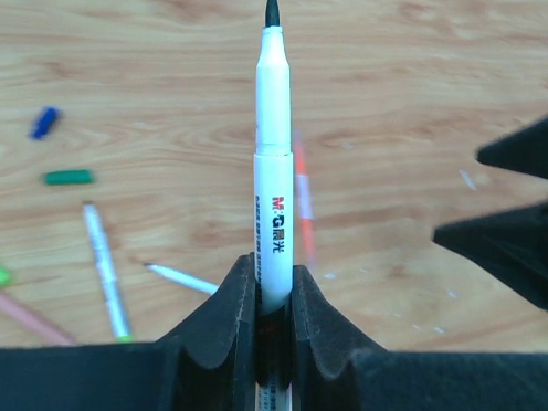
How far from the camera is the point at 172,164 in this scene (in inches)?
16.84

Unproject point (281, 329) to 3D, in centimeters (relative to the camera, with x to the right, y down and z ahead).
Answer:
(0.2, 3.4, 11.6)

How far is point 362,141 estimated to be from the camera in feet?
1.621

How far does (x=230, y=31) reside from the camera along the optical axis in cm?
50.6

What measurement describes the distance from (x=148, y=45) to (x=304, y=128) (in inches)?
7.55

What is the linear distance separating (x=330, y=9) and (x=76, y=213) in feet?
1.315

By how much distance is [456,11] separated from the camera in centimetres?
62.2

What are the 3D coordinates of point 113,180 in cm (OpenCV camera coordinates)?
(-15.1, -2.3, 40.7)

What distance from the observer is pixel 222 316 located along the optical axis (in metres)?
0.093

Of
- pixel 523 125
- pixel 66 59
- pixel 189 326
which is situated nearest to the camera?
pixel 189 326

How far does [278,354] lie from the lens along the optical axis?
117 mm

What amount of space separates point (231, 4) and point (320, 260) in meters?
0.325

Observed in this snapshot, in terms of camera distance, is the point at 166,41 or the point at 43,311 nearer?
the point at 43,311

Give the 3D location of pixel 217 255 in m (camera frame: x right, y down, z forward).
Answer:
(-0.053, 0.047, 0.404)

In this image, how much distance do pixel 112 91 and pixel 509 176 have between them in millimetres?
473

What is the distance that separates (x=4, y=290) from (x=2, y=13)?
287 mm

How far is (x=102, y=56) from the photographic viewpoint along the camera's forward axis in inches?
17.82

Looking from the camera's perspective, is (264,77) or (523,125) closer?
(264,77)

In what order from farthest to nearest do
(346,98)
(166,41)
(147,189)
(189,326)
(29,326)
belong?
(346,98), (166,41), (147,189), (29,326), (189,326)

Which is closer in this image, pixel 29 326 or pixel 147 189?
pixel 29 326

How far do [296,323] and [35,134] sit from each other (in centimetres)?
38.8

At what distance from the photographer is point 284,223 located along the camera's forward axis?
10.8 cm

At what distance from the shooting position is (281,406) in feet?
0.396
